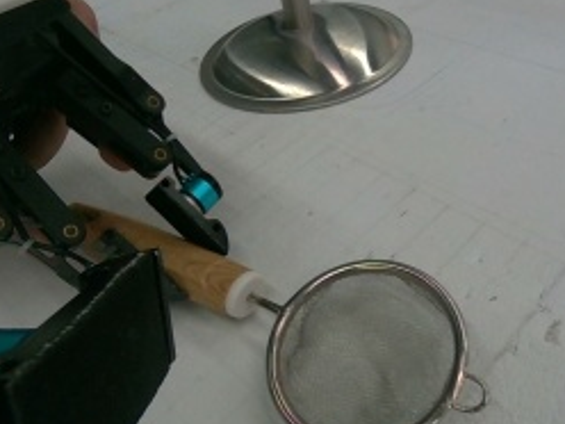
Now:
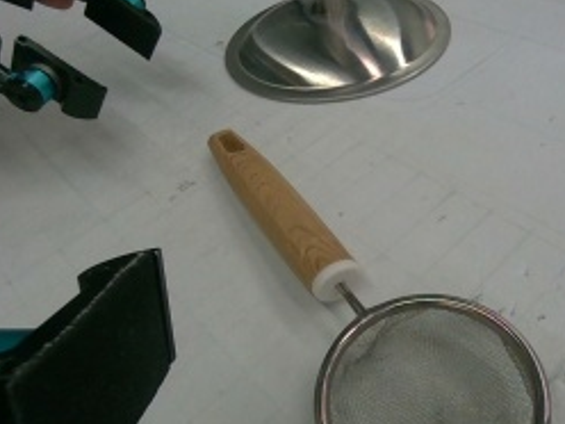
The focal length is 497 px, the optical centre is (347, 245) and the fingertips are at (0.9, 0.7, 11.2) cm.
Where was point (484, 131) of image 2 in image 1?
[442, 133]
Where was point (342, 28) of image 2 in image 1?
[311, 42]
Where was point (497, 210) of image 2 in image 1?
[454, 204]
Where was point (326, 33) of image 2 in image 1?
[297, 47]
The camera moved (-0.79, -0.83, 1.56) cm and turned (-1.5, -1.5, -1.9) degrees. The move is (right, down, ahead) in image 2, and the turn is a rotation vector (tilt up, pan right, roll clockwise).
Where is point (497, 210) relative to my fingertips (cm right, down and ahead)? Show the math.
In image 1: (454, 204)
Lens distortion: small
Corrected for the turn = (454, 204) rotated by (1.5, 1.5, 1.9) degrees = (470, 194)
Shift in x = 470 - 497 = -27 px
Pixels from centre = 470 - 347 = 123 px
Depth = (focal length * move right - pixels from centre * move ahead) / shift = (497 * (-0.79) - 123 * 1.56) / (-27) = (-392.63 - 191.88) / (-27) = -584.51 / (-27) = 21.6 cm
Right of the camera = (x - centre x) * depth / focal length = (497 - 347) * 21.6 / 497 = 6.5 cm
Down from the camera = (y - centre y) * depth / focal length = (210 - 245) * 21.6 / 497 = -1.5 cm
Offset = (right, down, depth) - fingertips = (6.5, -1.5, 21.6) - (0.9, 0.7, 11.2) = (5.6, -2.2, 10.4) cm
Between the fingers? no
